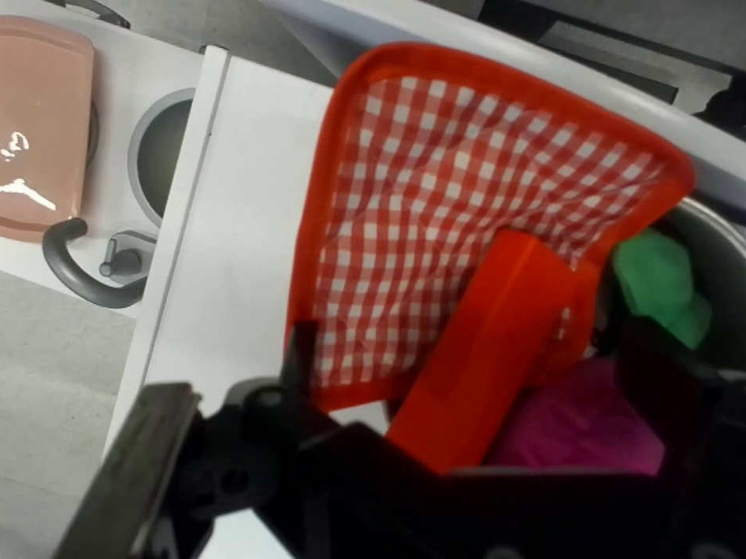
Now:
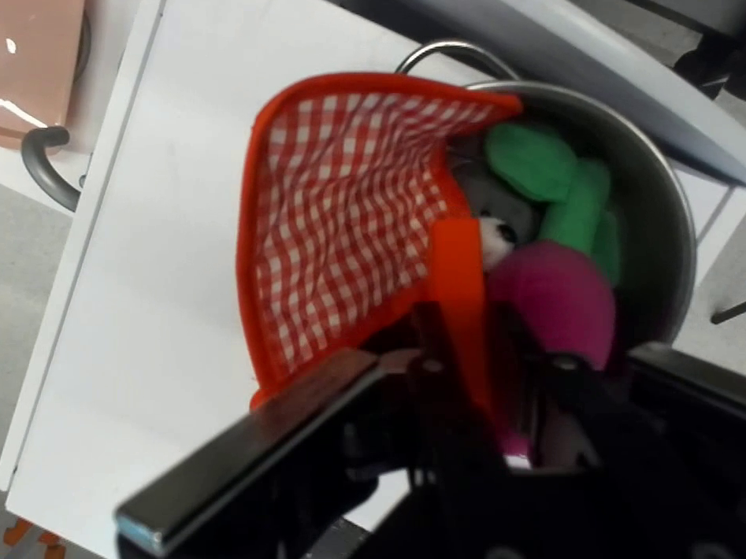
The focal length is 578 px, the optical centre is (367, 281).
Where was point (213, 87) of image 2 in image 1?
[270, 200]
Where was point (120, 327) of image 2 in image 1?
hidden
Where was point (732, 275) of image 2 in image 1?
out of view
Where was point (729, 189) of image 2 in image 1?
out of view
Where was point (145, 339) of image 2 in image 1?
hidden
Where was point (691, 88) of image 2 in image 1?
out of view
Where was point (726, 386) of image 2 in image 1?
on the gripper
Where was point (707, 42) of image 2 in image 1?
[740, 84]
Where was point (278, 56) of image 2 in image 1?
hidden
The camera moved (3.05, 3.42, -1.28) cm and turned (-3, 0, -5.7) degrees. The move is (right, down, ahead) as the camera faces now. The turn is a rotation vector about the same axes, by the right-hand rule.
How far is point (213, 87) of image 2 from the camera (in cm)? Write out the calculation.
In image 1: (270, 200)
Lens distortion: small
With the camera's turn undone = (270, 200) rotated by (3, 0, 5.7) degrees = (279, 160)
Parallax in y = 160 - 87 = 73 px
Pixels from centre = 160 - 281 = -121 px
Depth = (focal length · move down - pixels from centre · move ahead) / parallax = (578 · 3.42 - (-121) · (-1.28)) / 73 = (1976.76 - 154.88) / 73 = 1821.88 / 73 = 25.0 cm
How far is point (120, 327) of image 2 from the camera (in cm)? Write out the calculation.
In image 1: hidden, so can't triangulate
Depth ≈ 28.0 cm
